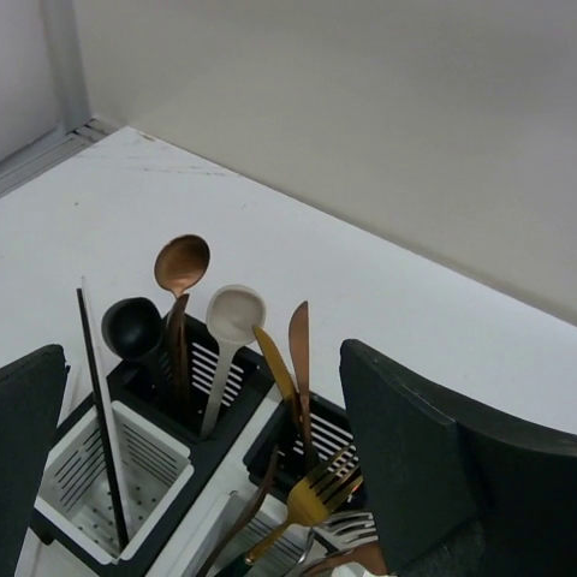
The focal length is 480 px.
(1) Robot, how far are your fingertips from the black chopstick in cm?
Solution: Around 23.8 centimetres.
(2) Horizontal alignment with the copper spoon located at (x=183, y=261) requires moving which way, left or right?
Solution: Left.
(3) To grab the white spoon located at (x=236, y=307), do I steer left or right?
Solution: Right.
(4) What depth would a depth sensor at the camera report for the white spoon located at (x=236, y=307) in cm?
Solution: Around 36.5 centimetres.
